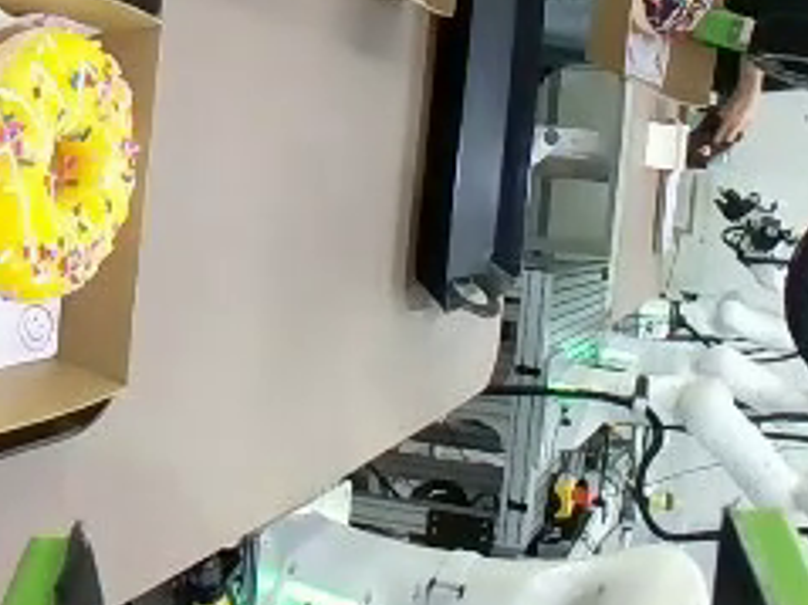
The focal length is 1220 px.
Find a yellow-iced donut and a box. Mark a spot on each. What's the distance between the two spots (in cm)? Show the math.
Yellow-iced donut: at (38, 157), depth ≈ 38.0 cm
Box: at (38, 393), depth ≈ 41.0 cm
Difference across the image ≈ 8.3 cm
Depth difference = 41.0 - 38.0 = 3.0 cm
Total distance = sqrt(difference across the image^2 + depth difference^2) = sqrt(8.3^2 + 3.0^2) = 8.8 cm
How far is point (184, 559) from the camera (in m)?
0.586
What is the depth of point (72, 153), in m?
0.405
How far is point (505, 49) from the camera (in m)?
1.139
